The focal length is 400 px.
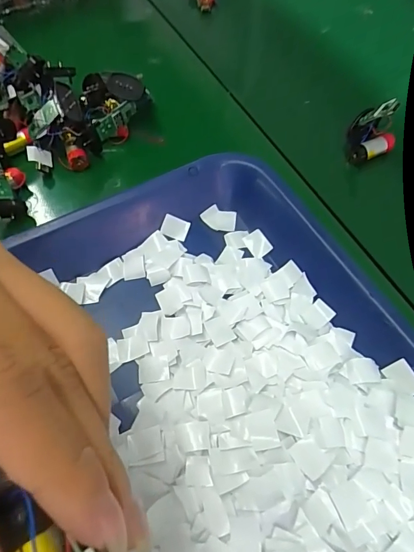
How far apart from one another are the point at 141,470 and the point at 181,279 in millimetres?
120

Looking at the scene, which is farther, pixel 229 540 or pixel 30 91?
pixel 30 91

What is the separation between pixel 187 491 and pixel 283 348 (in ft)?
0.320

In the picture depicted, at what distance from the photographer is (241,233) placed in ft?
0.985

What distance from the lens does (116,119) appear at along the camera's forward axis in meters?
0.331

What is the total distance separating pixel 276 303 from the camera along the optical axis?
0.268 metres

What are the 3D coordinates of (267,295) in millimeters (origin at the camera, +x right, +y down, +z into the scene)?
(41, 13, 272)

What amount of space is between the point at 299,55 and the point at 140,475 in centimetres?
77.6

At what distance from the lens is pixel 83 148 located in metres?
0.333

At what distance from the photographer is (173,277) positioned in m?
0.278

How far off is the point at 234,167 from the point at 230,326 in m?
0.119

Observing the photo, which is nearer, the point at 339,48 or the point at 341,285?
the point at 341,285

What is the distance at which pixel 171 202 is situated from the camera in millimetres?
293

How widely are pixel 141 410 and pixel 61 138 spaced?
0.737ft

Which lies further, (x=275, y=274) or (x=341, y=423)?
(x=275, y=274)

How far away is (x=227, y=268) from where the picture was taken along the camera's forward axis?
11.15 inches

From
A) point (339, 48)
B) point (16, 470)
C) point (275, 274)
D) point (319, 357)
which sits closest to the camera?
point (16, 470)

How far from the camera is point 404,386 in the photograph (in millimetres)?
228

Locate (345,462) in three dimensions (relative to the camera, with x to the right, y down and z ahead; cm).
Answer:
(7.3, 9.7, 21.0)

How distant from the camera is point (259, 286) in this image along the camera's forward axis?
0.275 m

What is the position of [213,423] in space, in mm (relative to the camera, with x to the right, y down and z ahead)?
(4, 83, 226)

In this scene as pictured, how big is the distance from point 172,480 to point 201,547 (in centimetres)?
3.4

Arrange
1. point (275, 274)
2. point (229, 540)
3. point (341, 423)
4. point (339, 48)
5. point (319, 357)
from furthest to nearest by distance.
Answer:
point (339, 48) > point (275, 274) > point (319, 357) > point (341, 423) > point (229, 540)
